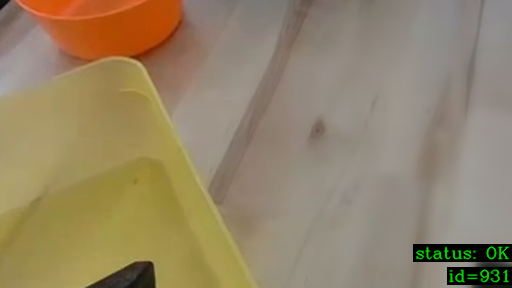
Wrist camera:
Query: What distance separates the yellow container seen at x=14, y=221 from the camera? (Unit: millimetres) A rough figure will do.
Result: 272
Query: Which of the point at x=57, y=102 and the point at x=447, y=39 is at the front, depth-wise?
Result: point at x=57, y=102
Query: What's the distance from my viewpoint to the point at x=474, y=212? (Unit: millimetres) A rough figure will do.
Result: 249
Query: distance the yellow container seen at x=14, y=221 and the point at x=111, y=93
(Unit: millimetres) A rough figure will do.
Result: 94
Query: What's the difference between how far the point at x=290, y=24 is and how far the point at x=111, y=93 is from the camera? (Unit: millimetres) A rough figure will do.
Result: 104
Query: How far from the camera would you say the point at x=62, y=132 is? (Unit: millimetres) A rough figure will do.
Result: 260
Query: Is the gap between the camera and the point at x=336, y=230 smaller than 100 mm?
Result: nope
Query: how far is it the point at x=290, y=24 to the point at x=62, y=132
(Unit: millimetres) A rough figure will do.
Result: 180
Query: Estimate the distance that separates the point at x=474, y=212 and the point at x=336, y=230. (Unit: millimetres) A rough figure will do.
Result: 73
